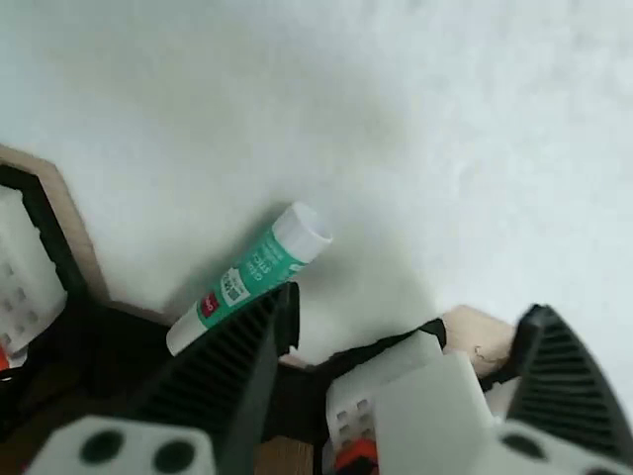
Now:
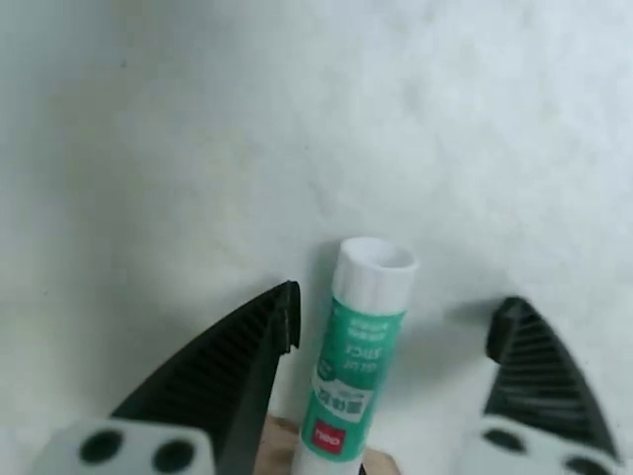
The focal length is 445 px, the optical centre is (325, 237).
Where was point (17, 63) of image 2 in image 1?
out of view
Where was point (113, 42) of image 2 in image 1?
out of view
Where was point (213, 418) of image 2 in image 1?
on the gripper
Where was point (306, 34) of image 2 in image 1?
out of view
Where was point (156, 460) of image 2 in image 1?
on the gripper
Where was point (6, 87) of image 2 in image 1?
out of view
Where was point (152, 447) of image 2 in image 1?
on the gripper
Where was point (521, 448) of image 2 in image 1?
on the gripper
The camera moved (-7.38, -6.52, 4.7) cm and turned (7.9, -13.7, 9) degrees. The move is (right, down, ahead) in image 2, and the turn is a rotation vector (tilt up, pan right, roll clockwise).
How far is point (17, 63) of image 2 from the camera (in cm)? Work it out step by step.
Match in image 1: out of view, so can't triangulate
Estimated depth: about 12.6 cm
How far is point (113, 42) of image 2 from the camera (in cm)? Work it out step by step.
Match in image 1: out of view, so can't triangulate
Estimated depth: about 12.0 cm
